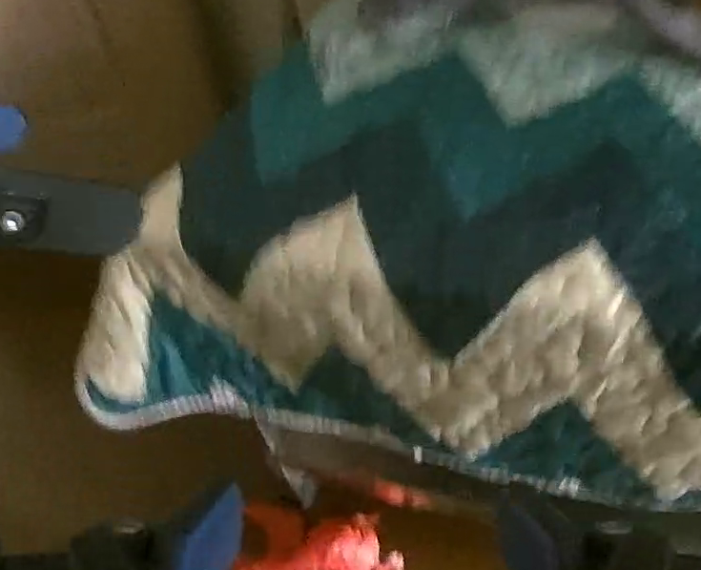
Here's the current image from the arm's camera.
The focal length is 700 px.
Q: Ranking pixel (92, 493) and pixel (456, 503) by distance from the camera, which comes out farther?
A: Pixel (92, 493)
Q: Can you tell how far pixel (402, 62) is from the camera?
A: Around 55.1 cm
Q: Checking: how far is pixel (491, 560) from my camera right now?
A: Around 62.9 cm
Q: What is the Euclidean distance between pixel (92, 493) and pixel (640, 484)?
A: Around 62.2 cm
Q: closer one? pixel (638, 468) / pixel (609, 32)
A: Pixel (638, 468)
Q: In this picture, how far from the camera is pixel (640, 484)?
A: Around 41.0 cm
